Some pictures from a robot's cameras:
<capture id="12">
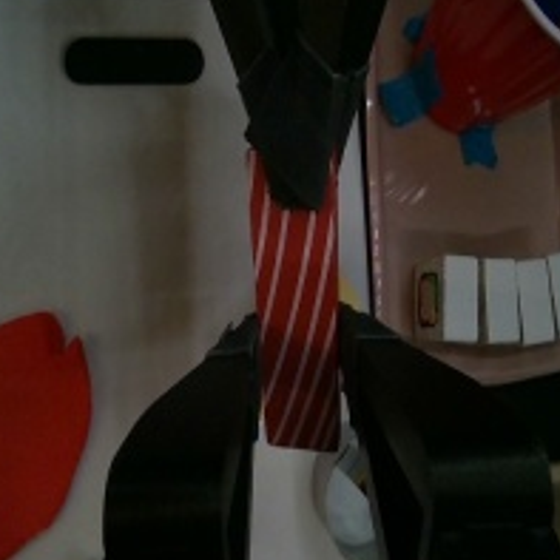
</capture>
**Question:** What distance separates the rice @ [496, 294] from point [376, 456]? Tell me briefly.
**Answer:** Between the rice @ [496, 294] and point [376, 456], the distance is 16.6 centimeters.

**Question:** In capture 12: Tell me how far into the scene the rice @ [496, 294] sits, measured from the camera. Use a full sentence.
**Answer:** The distance between the lens and the rice @ [496, 294] is 24.6 centimeters.

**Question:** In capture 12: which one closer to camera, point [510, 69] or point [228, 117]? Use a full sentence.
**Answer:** When point [510, 69] and point [228, 117] are compared by distance to the camera, the closer is point [510, 69].

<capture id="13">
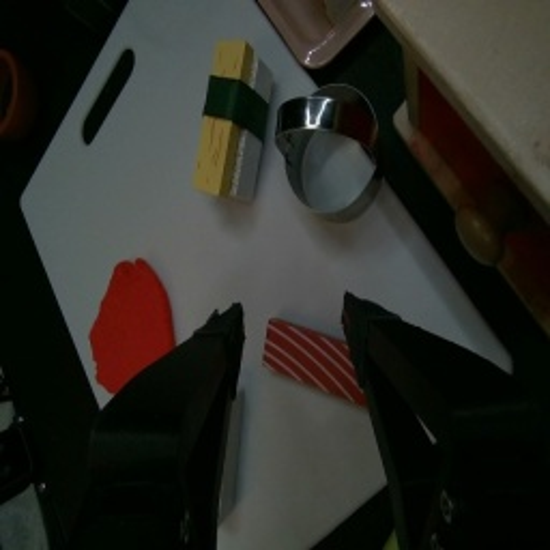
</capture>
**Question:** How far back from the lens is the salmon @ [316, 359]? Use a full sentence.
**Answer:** The estimated depth of the salmon @ [316, 359] from the camera is 21.3 centimeters.

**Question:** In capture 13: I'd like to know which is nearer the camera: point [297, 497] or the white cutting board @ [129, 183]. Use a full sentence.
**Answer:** Looking at point [297, 497] and the white cutting board @ [129, 183], the camera sits closer to point [297, 497].

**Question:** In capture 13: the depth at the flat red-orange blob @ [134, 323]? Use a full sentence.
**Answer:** The estimated depth of the flat red-orange blob @ [134, 323] from the camera is 27.7 centimeters.

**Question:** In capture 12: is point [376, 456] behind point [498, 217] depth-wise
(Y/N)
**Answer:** N

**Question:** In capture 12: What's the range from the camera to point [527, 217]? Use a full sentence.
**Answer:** The distance between the camera and point [527, 217] comes out to 29.8 centimeters.

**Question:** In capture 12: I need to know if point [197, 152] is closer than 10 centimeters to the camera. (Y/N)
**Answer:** N

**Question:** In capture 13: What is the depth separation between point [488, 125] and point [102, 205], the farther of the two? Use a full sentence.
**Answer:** The difference in camera distance, point [102, 205] minus point [488, 125], is 21.0 centimeters.

